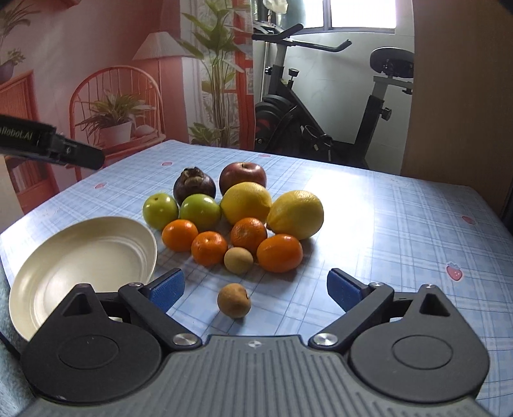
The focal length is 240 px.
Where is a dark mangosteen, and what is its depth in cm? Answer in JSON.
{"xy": [194, 186], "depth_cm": 29.8}
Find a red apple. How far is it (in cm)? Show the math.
Location: (242, 174)
Opposite edges: (219, 180), (265, 172)
Apparent span = sqrt((265 - 219)**2 + (180 - 172)**2) = 47 px
Real span ~ 6.4 cm
Depth = focal length * real span / apparent span = 240 * 6.4 / 47 = 32.7 cm
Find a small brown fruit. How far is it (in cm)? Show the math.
Location: (238, 260)
Opposite edges: (224, 255), (252, 266)
Apparent span = sqrt((252 - 224)**2 + (266 - 255)**2) = 30 px
Real span ~ 2.8 cm
Depth = focal length * real span / apparent span = 240 * 2.8 / 30 = 22.4 cm
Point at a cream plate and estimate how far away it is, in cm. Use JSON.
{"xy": [80, 256], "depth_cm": 24.0}
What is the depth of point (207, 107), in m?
1.046
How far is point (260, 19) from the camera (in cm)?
135.1
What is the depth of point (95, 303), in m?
0.066
